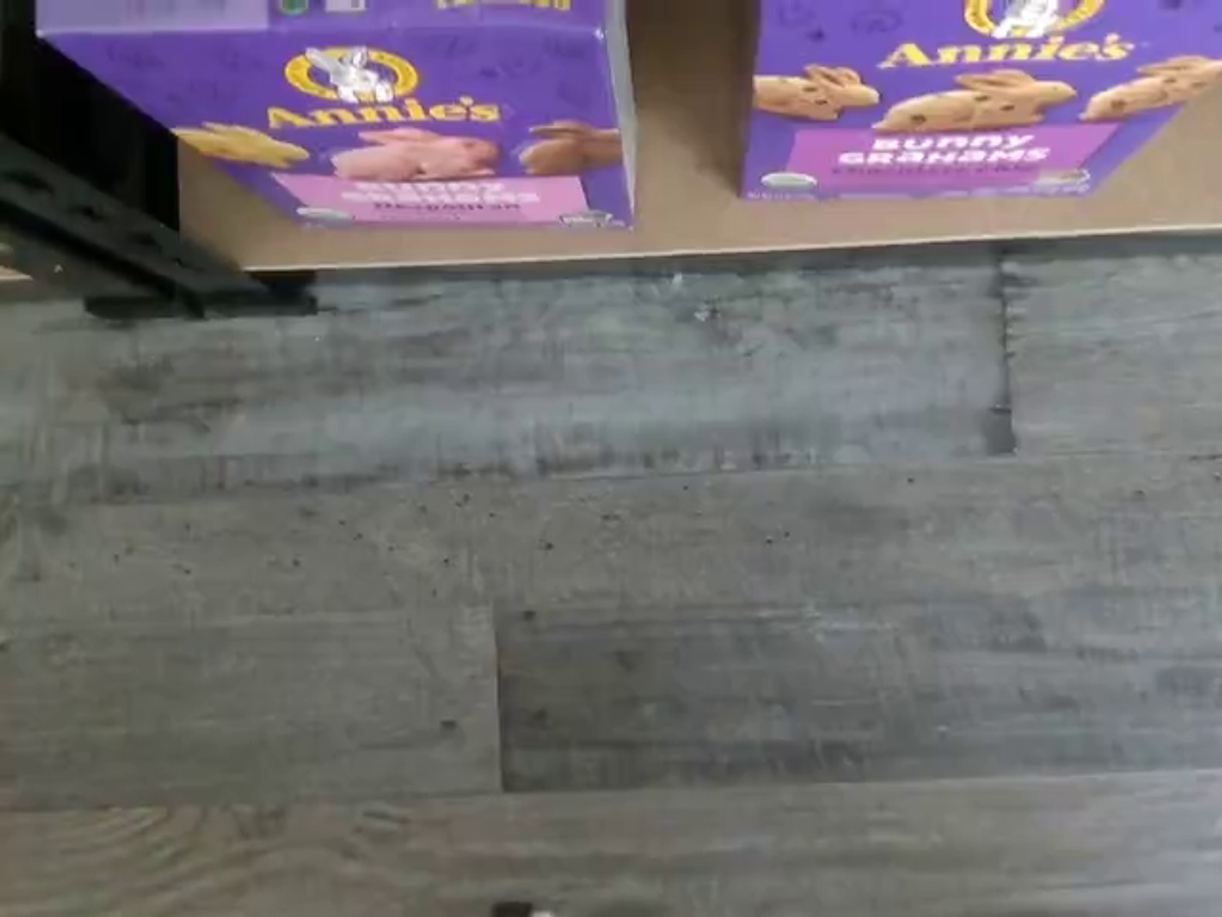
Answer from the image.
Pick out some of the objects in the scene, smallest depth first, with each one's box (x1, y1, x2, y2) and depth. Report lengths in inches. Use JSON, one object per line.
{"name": "purple cracker box", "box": [38, 0, 634, 227], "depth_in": 12.9}
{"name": "purple cracker box", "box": [745, 0, 1222, 201], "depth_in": 13.9}
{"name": "black metal rack", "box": [0, 0, 311, 319], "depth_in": 14.1}
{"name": "brown cardboard sheet", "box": [181, 0, 1222, 269], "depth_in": 18.6}

